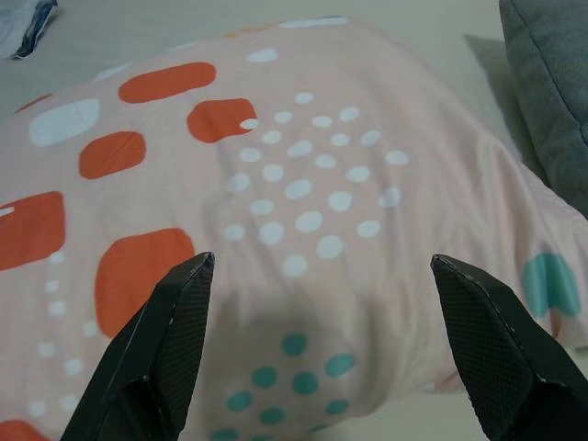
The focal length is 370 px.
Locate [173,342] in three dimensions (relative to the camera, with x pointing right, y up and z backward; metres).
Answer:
(-0.025, -0.026, -0.077)

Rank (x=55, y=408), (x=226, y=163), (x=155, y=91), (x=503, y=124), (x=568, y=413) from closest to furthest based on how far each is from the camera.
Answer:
1. (x=568, y=413)
2. (x=55, y=408)
3. (x=226, y=163)
4. (x=155, y=91)
5. (x=503, y=124)

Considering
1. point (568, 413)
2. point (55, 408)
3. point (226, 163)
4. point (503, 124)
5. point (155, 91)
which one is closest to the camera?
point (568, 413)

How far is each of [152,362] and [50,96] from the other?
0.346m

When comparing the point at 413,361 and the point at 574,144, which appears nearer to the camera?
the point at 413,361

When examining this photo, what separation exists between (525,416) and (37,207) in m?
0.269

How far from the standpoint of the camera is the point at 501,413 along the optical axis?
7.5 cm

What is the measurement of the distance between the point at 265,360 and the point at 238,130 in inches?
5.92

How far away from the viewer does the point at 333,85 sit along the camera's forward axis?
10.90 inches

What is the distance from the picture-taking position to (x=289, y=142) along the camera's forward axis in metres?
0.249

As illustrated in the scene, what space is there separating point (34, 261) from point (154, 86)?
0.504 feet

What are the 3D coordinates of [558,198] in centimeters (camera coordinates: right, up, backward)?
(16.4, 1.1, -23.1)

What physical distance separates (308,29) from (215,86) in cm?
11.6

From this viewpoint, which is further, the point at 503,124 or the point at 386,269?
the point at 503,124

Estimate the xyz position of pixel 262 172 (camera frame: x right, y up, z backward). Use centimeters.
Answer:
(-2.1, 2.8, -23.7)

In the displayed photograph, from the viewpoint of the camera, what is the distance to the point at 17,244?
22.2 cm

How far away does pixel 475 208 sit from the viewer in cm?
22.1

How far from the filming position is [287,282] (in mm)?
209

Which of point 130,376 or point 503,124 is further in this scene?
point 503,124

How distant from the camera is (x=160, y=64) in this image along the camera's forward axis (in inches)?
12.46

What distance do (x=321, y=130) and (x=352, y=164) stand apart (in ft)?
0.116

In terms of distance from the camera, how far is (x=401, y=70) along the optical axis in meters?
0.286

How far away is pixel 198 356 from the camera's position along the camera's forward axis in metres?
0.096
